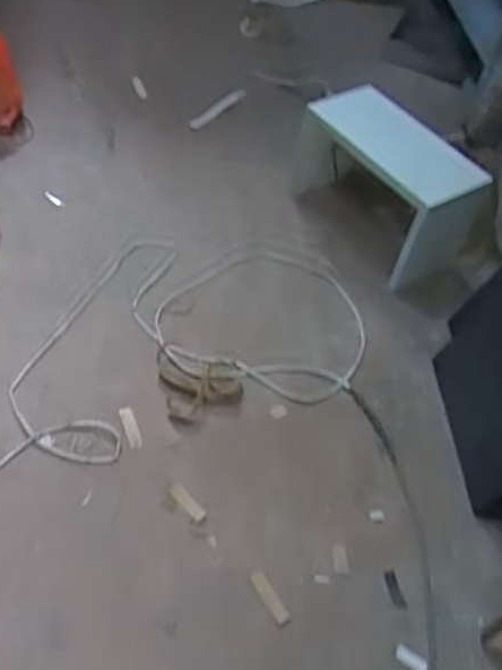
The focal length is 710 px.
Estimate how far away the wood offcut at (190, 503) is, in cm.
116.1
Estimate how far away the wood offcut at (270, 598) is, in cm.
107.9
